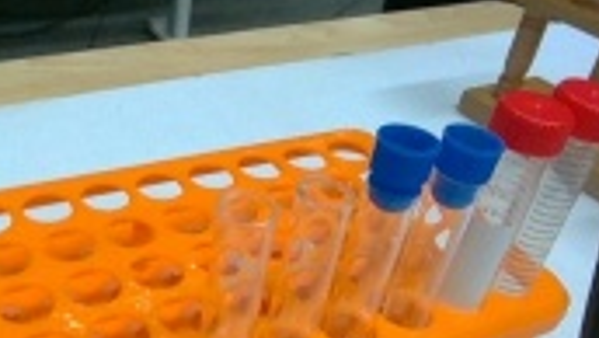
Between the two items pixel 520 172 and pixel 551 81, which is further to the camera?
pixel 551 81

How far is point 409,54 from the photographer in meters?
0.572

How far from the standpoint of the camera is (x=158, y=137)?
0.411 meters

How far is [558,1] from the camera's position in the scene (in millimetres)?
437

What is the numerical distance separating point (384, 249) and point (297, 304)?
2.9 centimetres

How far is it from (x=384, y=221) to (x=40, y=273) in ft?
0.357

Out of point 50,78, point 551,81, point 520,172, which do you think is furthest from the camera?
point 551,81

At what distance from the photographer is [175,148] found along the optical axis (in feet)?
1.336

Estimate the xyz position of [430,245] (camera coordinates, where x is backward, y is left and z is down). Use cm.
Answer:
(-23.2, -3.7, 2.3)

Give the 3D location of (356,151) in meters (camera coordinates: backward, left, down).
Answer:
(-0.351, -0.024, -0.008)

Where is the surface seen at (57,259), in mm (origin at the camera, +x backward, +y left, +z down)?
(-252, 84, 31)

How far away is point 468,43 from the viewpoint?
0.609 meters

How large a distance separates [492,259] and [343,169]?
8.9 cm

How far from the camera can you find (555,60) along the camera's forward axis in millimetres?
607

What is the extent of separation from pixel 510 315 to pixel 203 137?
0.682 ft

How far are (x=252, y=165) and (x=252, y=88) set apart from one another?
0.170m

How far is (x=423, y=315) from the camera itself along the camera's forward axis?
0.802 ft

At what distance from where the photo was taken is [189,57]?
21.91 inches

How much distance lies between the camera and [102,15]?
2.119m

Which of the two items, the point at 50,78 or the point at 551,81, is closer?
the point at 50,78

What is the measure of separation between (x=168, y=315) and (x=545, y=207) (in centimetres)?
12.2

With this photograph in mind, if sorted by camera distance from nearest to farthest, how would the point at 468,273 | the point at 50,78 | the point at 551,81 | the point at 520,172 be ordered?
the point at 520,172
the point at 468,273
the point at 50,78
the point at 551,81
